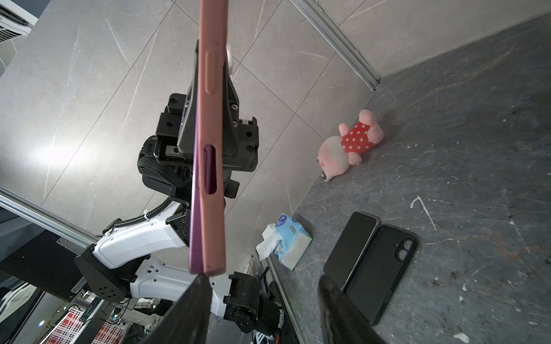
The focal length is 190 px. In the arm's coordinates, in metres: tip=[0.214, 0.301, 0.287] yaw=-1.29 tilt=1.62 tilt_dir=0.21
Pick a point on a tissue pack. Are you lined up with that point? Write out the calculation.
Tissue pack: pixel (290, 241)
Where the gripper would land if it went straight down: (266, 282)
Error right in the picture ≈ -0.166 m, ignoring height (the point only appears right of the landing spot because of the viewpoint)
Error up in the picture ≈ 0.345 m
Picture right, in the arm's axes = (cos(yaw), sin(yaw)) = (cos(-1.29), sin(-1.29)) = (0.277, -0.961)
Picture up, in the arm's axes = (-sin(yaw), cos(yaw)) = (0.961, 0.277)
Move = error right × picture right + error up × picture up = -0.166 × (0.277, -0.961) + 0.345 × (0.961, 0.277) = (0.286, 0.255) m
New position = tip + move = (0.214, 0.301) + (0.286, 0.255) = (0.500, 0.556) m
Distance to move = √(0.286² + 0.255²) = 0.383 m
Lined up (within 0.02 m)? 0.383 ≥ 0.02, so no
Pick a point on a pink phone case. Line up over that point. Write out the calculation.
Pink phone case: pixel (211, 118)
Where the gripper would land if it went straight down: (266, 282)
Error right in the picture ≈ 0.038 m, ignoring height (the point only appears left of the landing spot because of the viewpoint)
Error up in the picture ≈ 0.020 m
Picture right, in the arm's axes = (cos(yaw), sin(yaw)) = (cos(-1.29), sin(-1.29)) = (0.277, -0.961)
Picture up, in the arm's axes = (-sin(yaw), cos(yaw)) = (0.961, 0.277)
Move = error right × picture right + error up × picture up = 0.038 × (0.277, -0.961) + 0.020 × (0.961, 0.277) = (0.030, -0.031) m
New position = tip + move = (0.214, 0.301) + (0.030, -0.031) = (0.244, 0.270) m
Distance to move = √(0.030² + (-0.031)²) = 0.043 m
Lined up already (within 0.02 m)? 0.043 ≥ 0.02, so no
